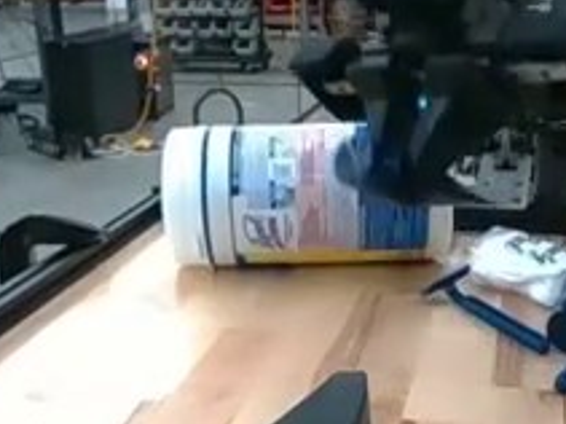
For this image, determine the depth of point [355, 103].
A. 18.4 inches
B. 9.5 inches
A.
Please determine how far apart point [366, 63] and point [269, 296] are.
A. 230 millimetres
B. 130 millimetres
B.
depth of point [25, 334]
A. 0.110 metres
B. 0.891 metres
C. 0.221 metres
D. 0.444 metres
D.
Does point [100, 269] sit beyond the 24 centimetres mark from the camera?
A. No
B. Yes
B.
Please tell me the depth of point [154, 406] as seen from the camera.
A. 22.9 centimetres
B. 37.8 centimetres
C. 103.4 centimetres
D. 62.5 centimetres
B.
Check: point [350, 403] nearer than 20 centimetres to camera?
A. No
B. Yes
B.
